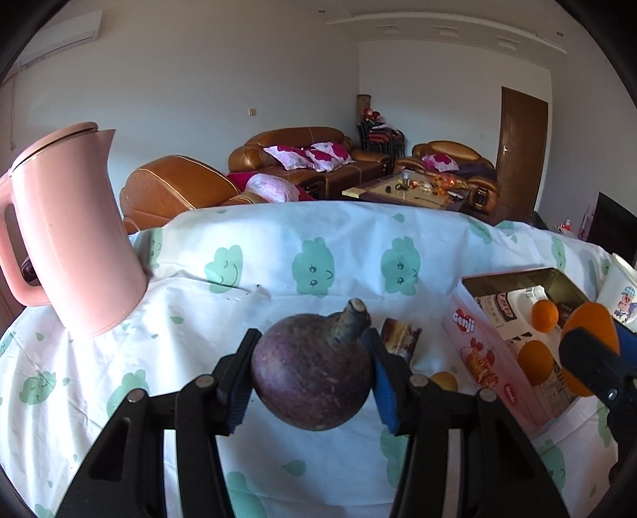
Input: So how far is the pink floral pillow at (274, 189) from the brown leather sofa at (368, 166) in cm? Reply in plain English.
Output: That's roughly 209.5 centimetres.
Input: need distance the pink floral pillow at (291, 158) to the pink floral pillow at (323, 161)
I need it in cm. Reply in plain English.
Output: That's roughly 43.3 centimetres.
